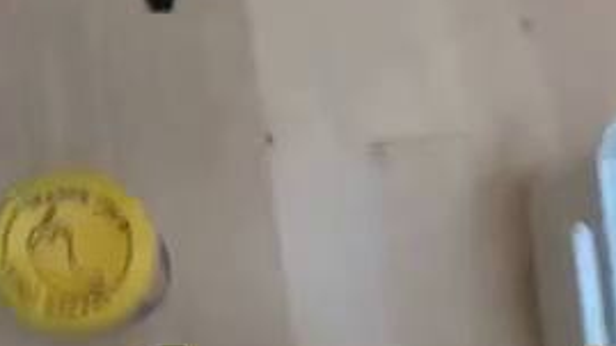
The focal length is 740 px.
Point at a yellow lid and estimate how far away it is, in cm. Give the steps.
Pixel: (72, 234)
Edges: (73, 175), (73, 333)
Size in pixels = 333 - 175 = 158 px
True size ≈ 4.6 cm
Depth = focal length · true size / size in pixels = 740 · 4.6 / 158 = 21.5 cm
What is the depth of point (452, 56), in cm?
35.3
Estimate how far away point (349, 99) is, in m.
0.344
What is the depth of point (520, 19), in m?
0.360
